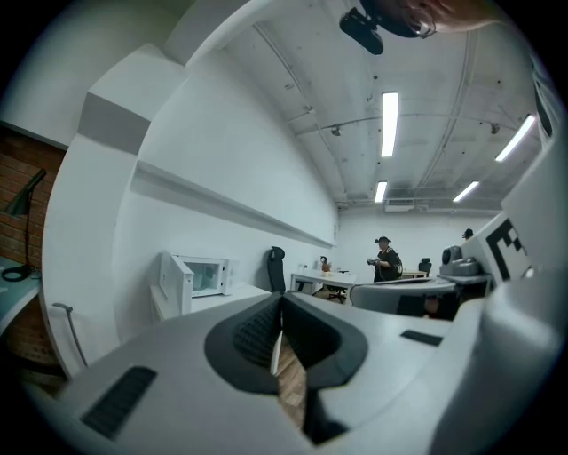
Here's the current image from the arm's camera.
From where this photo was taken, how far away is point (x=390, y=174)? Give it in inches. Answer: Roughly 107.7 inches from the viewpoint.
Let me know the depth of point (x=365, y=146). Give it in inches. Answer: It's roughly 83.7 inches from the lens.
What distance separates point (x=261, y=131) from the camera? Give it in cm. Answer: 127.7 centimetres from the camera.
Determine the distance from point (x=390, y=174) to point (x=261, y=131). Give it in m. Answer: About 3.290 metres.
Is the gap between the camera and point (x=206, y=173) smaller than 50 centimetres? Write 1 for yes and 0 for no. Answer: 0
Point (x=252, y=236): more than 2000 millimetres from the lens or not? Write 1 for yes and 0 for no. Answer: 0
